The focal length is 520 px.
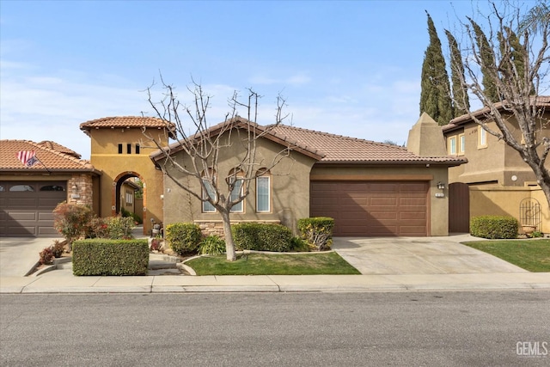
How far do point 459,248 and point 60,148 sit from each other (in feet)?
70.6

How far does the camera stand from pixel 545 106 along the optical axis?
23.7m

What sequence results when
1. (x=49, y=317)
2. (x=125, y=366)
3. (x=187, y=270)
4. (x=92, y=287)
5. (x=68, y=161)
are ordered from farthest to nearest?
1. (x=68, y=161)
2. (x=187, y=270)
3. (x=92, y=287)
4. (x=49, y=317)
5. (x=125, y=366)

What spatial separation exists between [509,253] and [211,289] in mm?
10435

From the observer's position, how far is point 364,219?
22.0 metres

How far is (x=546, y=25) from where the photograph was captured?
17.0 metres

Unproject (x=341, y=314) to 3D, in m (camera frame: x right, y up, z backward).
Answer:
(1.23, -2.40, -9.60)

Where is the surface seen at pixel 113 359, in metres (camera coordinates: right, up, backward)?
(-2.05, -2.23, -6.61)

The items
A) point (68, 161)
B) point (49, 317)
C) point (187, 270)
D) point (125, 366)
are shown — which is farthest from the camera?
point (68, 161)

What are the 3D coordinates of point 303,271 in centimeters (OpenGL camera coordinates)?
(81, -246, -1463)

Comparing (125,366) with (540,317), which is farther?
(540,317)

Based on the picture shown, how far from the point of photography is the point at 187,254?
17453 millimetres

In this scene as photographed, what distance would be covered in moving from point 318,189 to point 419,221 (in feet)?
15.0

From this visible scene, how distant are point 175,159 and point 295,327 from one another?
37.8 ft

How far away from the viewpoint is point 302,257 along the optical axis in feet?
53.3

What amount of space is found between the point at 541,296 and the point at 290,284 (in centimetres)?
576

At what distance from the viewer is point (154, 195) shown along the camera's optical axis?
86.2 ft

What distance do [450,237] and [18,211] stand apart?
18.4 meters

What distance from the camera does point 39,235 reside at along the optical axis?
73.9 ft

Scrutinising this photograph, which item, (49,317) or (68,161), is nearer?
(49,317)

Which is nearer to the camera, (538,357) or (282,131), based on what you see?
(538,357)

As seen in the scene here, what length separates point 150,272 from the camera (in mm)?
15055

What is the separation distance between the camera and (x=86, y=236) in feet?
59.2
